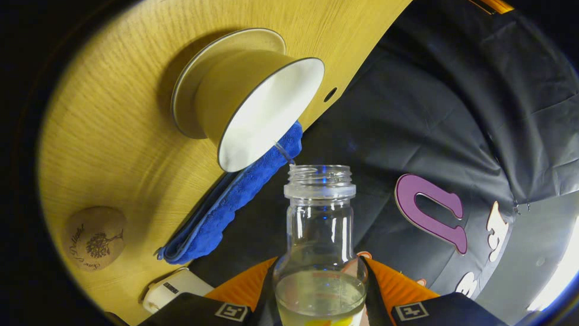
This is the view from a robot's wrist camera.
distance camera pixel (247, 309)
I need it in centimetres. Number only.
6.2
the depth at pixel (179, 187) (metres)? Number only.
0.245
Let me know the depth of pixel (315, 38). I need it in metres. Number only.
0.226
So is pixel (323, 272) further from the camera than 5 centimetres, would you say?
yes
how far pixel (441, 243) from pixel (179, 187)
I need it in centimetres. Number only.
81.0
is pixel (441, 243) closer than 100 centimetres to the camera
yes
